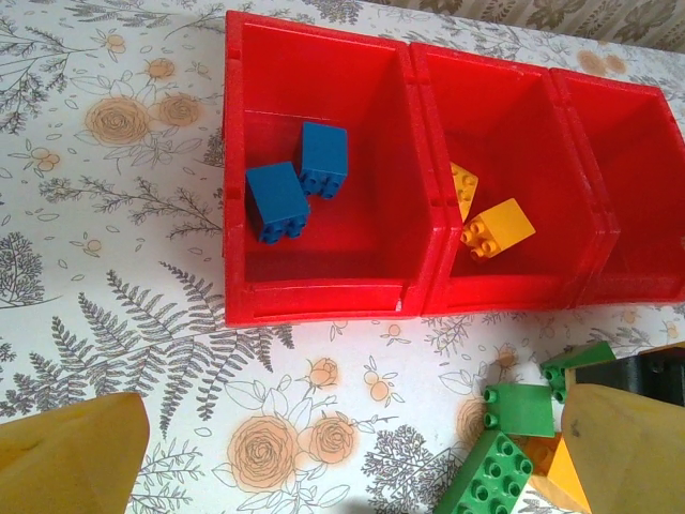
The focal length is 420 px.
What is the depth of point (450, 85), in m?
0.312
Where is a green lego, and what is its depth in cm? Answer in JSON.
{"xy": [519, 407], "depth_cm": 27.0}
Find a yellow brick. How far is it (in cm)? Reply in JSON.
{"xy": [503, 225], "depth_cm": 30.8}
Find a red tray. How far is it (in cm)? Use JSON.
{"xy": [362, 259], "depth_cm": 29.9}
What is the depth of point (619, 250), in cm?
37.9
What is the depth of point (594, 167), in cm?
29.1
